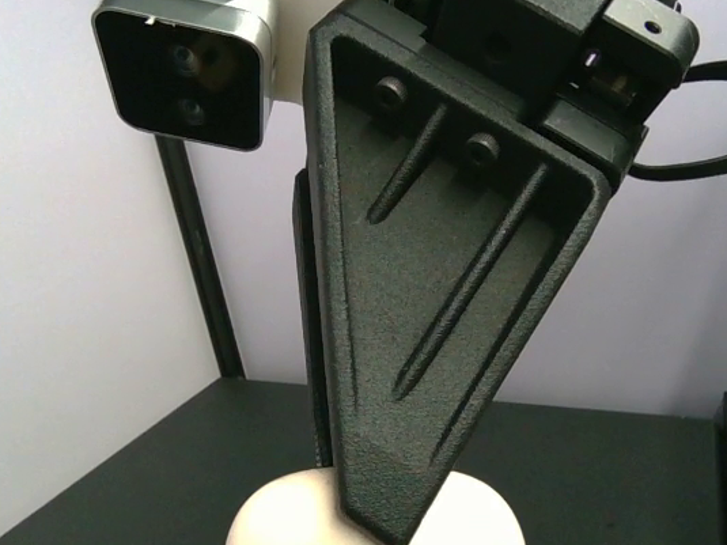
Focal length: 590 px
> Please report the distance between the lens and the spot at pixel (207, 413). [cm] Reply in plain English.
84.8 centimeters.
> Please tell me the depth of the spot at pixel (329, 82) as seen from the camera. [cm] Reply in plain English.
I'd estimate 11.4 centimeters.
> How much further away from here is the spot at pixel (117, 193) than the spot at pixel (374, 472)? [cm] Reply in plain English.
My estimate is 72.7 centimeters.
